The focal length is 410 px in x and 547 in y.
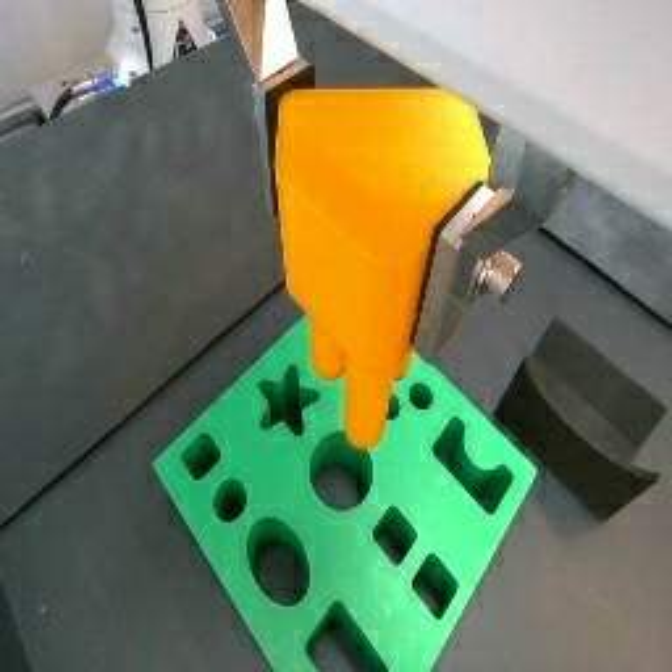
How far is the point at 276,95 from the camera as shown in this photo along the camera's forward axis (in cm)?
13.9

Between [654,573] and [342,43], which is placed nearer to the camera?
[654,573]

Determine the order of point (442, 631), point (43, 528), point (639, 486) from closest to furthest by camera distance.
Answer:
point (442, 631) → point (639, 486) → point (43, 528)

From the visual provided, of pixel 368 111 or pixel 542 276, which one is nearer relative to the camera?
pixel 368 111

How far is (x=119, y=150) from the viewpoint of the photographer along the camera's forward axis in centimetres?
37.6

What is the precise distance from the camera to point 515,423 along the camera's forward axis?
41.0 cm

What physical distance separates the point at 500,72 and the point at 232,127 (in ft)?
1.37

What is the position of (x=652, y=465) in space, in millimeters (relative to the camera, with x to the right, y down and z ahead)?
(322, 95, 404)

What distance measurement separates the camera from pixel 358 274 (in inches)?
4.64

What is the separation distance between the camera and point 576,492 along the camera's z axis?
387 mm

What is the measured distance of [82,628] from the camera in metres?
0.33

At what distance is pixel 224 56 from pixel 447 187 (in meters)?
0.39

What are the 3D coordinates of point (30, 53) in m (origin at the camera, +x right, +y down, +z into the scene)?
(-0.525, -0.377, 0.718)

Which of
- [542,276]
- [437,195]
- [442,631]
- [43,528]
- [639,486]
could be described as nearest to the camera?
[437,195]

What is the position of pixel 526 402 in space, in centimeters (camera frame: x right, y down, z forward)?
(18.8, 4.6, 38.8)

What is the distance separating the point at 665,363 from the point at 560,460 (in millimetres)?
195

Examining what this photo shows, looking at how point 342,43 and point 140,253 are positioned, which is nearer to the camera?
point 140,253

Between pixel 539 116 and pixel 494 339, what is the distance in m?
0.44

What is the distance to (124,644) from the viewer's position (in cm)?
32.1

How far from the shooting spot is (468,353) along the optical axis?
18.18 inches

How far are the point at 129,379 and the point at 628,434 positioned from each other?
19.67 inches

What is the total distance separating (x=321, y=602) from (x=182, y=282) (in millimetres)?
269

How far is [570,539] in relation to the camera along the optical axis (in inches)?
14.59
